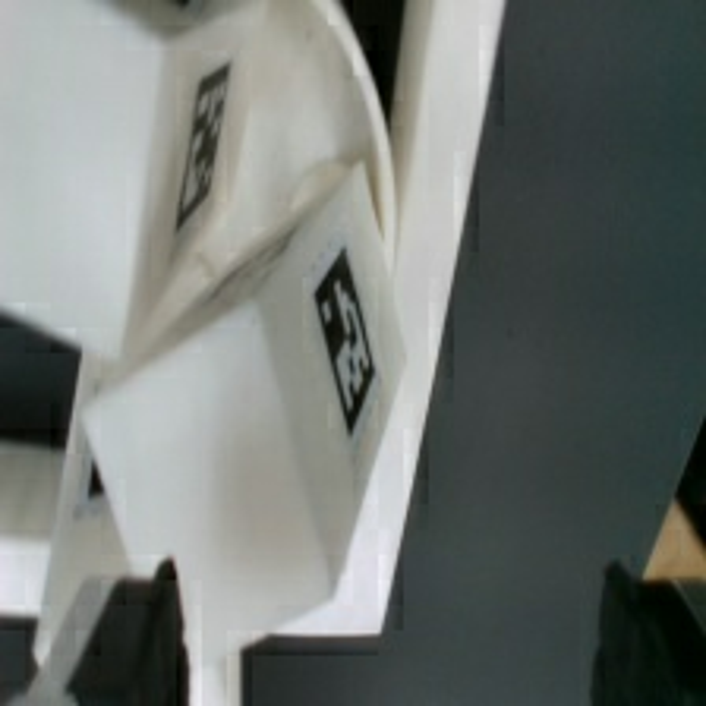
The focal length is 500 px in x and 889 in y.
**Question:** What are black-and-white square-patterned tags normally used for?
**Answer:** They are normally used to let a camera identify and locate objects.

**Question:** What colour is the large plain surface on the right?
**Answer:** Dark grey

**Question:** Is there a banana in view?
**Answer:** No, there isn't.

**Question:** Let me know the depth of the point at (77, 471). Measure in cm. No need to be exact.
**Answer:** 12 cm

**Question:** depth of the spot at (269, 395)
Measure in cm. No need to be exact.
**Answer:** 9 cm

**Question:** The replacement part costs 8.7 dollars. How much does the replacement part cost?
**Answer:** The replacement part costs 8.7 dollars.

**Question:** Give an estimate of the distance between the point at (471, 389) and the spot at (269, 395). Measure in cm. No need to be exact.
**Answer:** 15 cm

